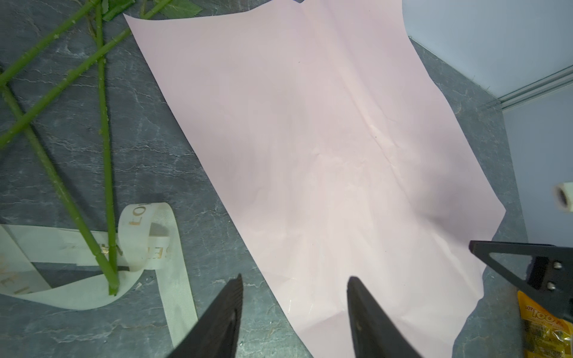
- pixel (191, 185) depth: 21.4 cm
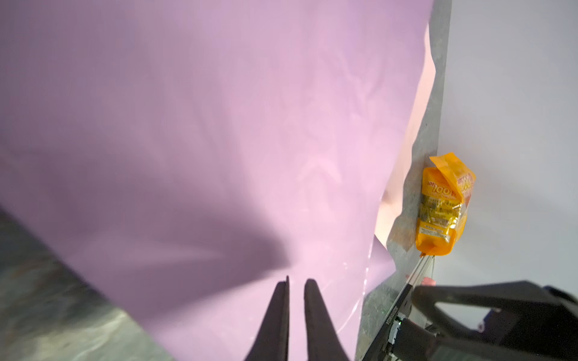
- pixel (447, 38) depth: 39.2 cm
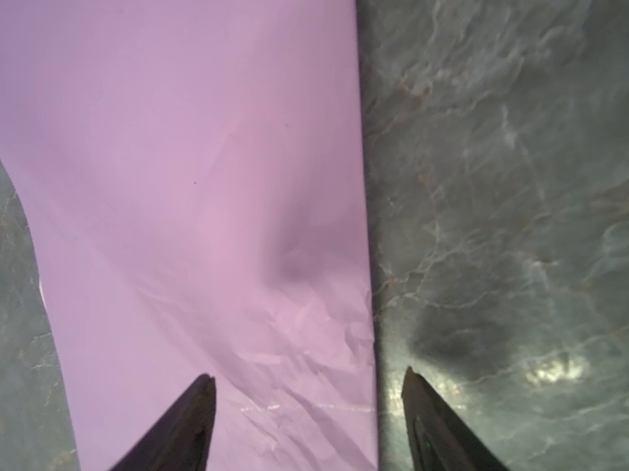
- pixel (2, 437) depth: 33.8 cm
